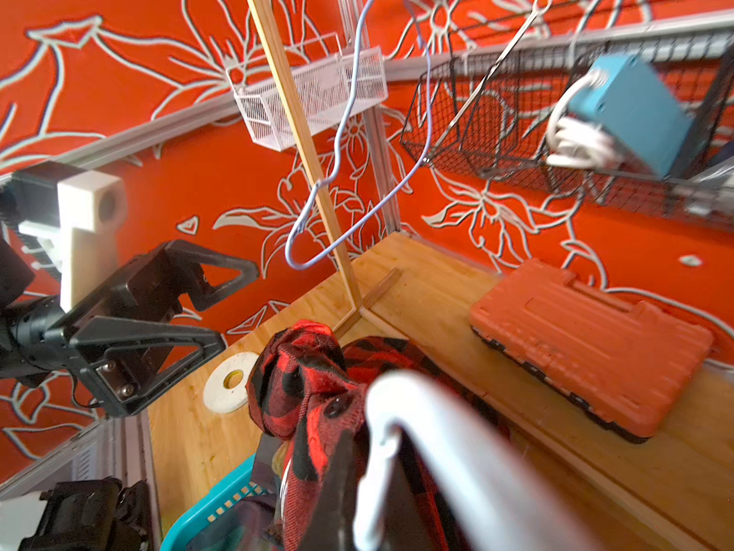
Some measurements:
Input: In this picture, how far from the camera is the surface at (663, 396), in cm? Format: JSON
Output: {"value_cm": 37.7}
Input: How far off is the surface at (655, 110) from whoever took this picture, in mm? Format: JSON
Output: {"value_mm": 282}
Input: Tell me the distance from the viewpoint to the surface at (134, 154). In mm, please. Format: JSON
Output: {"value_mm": 526}
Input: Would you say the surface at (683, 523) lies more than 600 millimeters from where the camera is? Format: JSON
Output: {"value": false}
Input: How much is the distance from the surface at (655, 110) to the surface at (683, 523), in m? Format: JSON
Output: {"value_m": 0.400}
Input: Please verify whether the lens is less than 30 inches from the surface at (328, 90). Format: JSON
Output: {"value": true}
